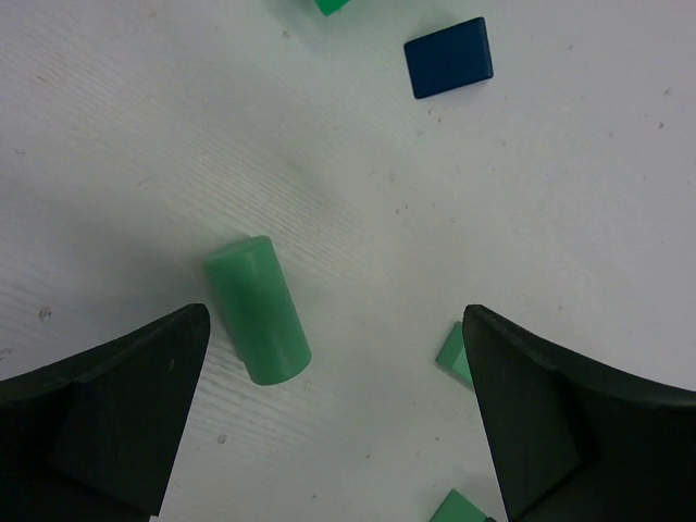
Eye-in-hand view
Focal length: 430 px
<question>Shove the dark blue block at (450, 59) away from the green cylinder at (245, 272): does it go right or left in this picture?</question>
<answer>right</answer>
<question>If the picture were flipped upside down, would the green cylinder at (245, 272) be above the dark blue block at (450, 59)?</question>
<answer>yes</answer>
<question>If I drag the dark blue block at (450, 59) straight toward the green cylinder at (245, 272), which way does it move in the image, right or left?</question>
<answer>left</answer>
